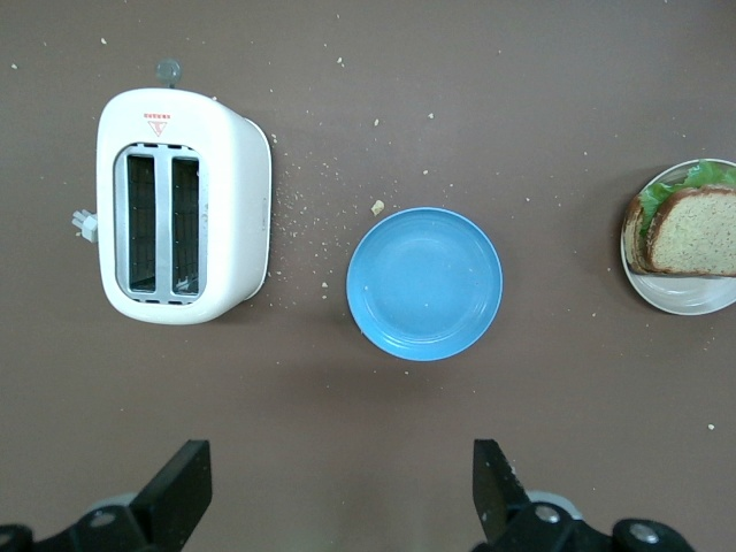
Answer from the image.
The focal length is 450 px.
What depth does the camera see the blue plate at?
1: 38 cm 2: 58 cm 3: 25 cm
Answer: 2
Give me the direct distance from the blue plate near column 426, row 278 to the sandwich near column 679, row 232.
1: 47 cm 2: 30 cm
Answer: 2
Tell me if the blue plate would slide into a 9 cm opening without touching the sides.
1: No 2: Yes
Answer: 1
